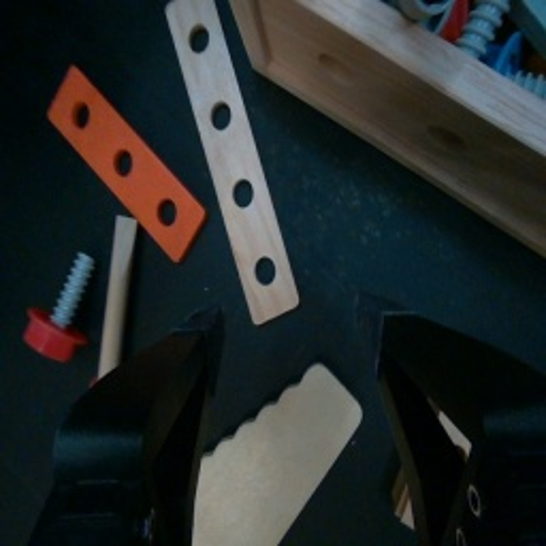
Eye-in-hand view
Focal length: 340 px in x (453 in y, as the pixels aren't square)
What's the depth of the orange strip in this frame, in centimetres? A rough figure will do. 20 cm.
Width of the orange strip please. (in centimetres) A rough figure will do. 3 cm.
